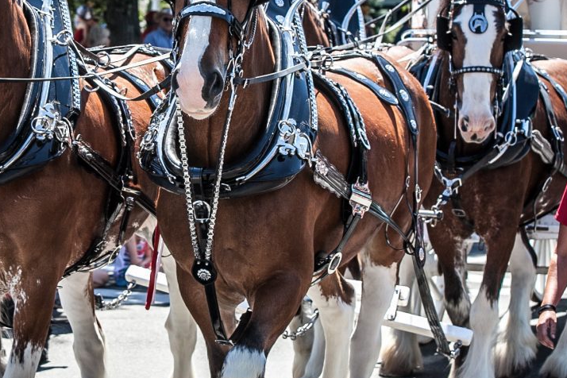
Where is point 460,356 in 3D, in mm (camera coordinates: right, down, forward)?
(1038, 983, 7828)

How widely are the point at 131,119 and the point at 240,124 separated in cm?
111

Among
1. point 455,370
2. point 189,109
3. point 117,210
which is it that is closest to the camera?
point 189,109

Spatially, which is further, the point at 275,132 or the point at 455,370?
the point at 455,370

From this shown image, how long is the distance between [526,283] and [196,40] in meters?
4.77

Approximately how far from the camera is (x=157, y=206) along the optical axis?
18.2ft

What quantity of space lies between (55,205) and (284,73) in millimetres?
1138

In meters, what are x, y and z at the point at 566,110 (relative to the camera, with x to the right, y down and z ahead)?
(1.86, -0.52, 8.78)

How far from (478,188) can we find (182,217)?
309cm

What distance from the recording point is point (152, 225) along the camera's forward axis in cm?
697

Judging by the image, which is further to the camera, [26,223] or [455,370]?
[455,370]

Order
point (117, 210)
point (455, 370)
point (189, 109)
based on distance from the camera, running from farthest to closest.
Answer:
1. point (455, 370)
2. point (117, 210)
3. point (189, 109)

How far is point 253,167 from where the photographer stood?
527 cm

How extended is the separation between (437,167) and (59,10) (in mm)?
2843

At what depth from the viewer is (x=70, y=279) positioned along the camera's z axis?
6413mm

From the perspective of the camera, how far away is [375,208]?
6115mm

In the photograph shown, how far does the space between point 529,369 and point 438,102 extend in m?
2.18

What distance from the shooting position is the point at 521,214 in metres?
8.39

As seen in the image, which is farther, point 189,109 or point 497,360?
point 497,360

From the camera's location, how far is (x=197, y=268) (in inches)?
213

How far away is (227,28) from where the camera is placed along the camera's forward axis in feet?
16.4

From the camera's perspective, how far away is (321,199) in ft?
18.6

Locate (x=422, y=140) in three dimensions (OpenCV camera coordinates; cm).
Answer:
(76, -27, 726)
